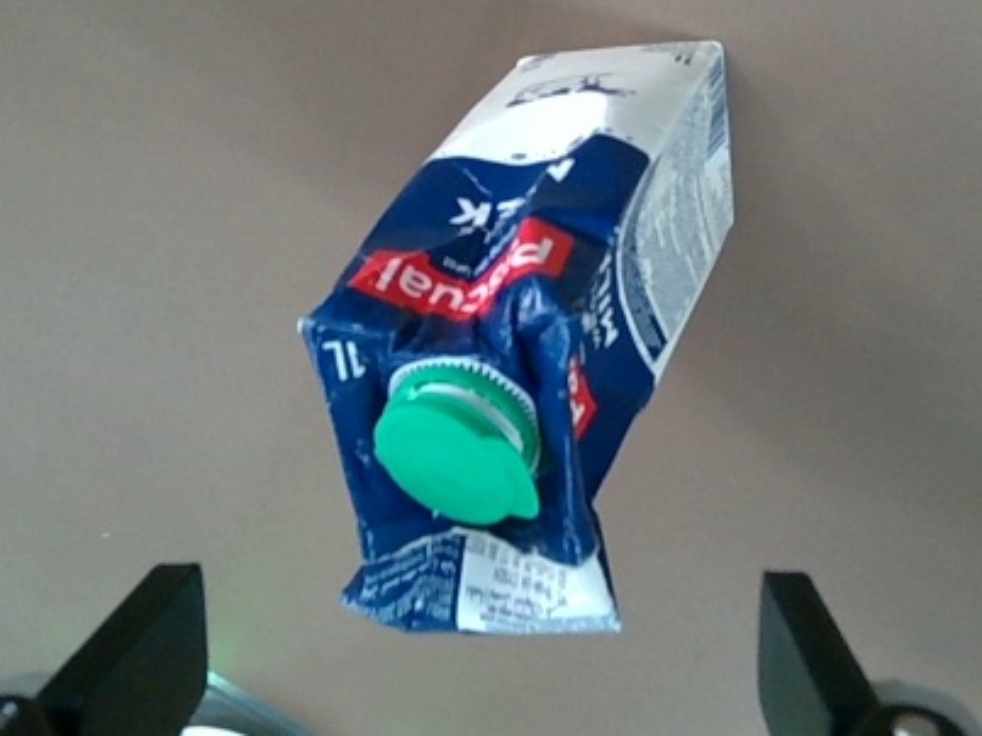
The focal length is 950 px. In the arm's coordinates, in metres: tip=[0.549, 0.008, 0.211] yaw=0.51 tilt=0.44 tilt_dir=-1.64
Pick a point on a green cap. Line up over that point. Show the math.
Green cap: pixel (459, 442)
Going straight down, the gripper lands at: (521, 516)
Error right in the image ≈ -0.010 m
Error up in the image ≈ 0.019 m
Image right, in the arm's axes = (cos(yaw), sin(yaw)) = (cos(0.51), sin(0.51)) = (0.873, 0.488)
Image up, in the arm's axes = (-sin(yaw), cos(yaw)) = (-0.488, 0.873)
Move = error right × image right + error up × image up = -0.010 × (0.873, 0.488) + 0.019 × (-0.488, 0.873) = (-0.018, 0.012) m
Target = tip + move = (0.549, 0.008) + (-0.018, 0.012) = (0.531, 0.020) m
Length of the move = √((-0.018)² + 0.012²) = 0.022 m
Lined up before the move (within 0.02 m)? 0.022 ≥ 0.02, so no
